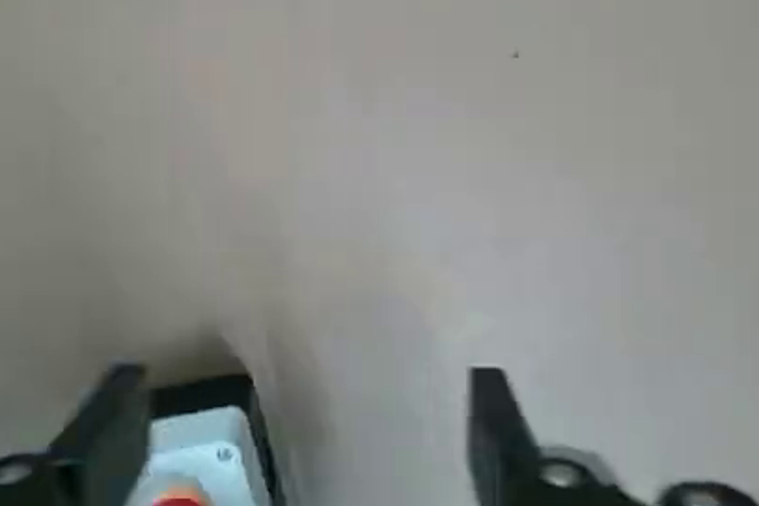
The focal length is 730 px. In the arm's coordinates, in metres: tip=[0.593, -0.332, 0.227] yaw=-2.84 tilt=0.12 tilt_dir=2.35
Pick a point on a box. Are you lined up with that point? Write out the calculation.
Box: at (213, 491)
Going straight down, the gripper lands at: (317, 155)
Gap right in the image ≈ -0.052 m
Gap up in the image ≈ -0.150 m
Image right, in the arm's axes = (cos(yaw), sin(yaw)) = (cos(-2.84), sin(-2.84)) = (-0.955, -0.297)
Image up, in the arm's axes = (-sin(yaw), cos(yaw)) = (0.297, -0.955)
Move = gap right × image right + gap up × image up = -0.052 × (-0.955, -0.297) + (-0.150) × (0.297, -0.955) = (0.005, 0.159) m
Goal = tip + move = (0.593, -0.332) + (0.005, 0.159) = (0.598, -0.173) m
Distance to move = √(0.005² + 0.159²) = 0.159 m
Lined up (within 0.02 m)? 0.159 ≥ 0.02, so no
